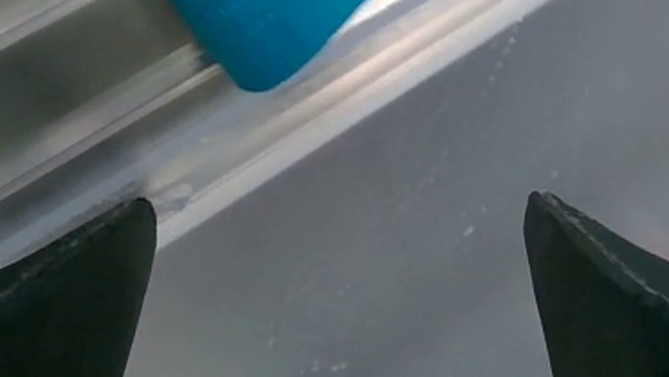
1. Is the separation between the hem at (262, 49) and the tool tip below 0.9 in? Reply YES or NO.
NO.
